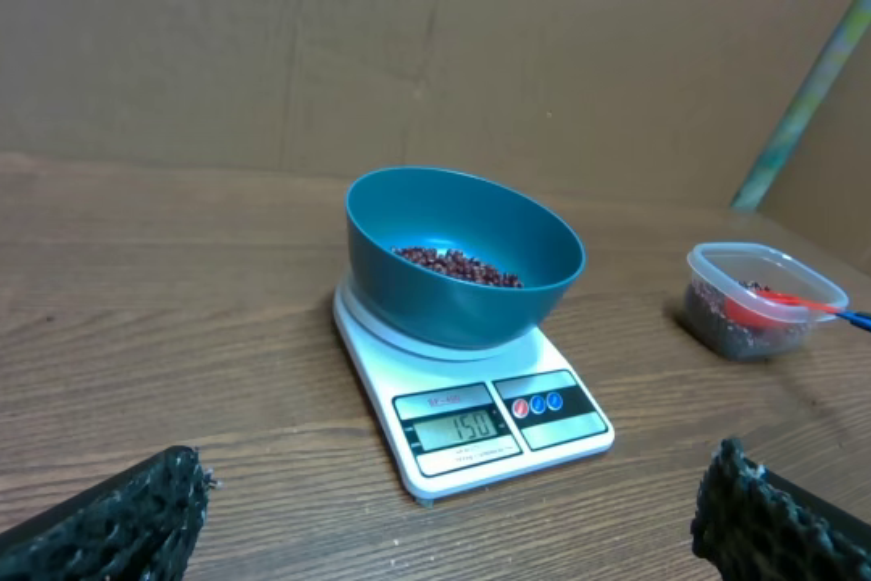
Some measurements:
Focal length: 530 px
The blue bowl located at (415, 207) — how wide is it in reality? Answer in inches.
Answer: about 5.3 in
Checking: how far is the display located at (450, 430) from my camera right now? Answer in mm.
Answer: about 314 mm
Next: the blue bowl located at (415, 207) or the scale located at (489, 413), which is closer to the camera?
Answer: the scale
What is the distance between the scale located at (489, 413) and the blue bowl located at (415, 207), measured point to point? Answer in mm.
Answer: about 180 mm
